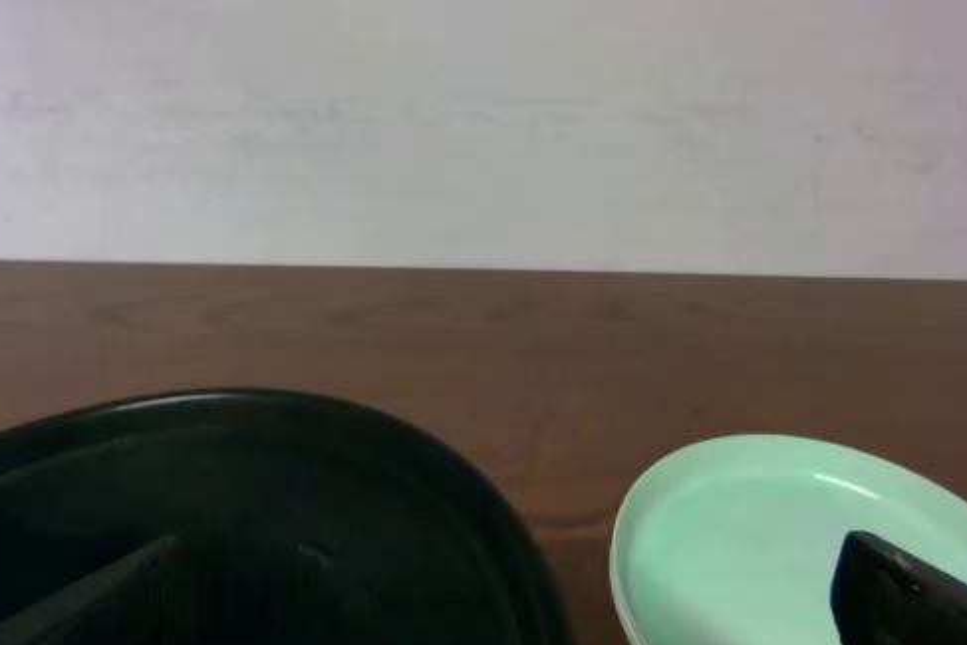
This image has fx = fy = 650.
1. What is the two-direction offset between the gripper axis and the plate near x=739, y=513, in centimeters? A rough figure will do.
Right by 12 cm / down by 14 cm
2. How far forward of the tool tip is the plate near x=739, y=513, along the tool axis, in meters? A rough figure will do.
About 0.19 m
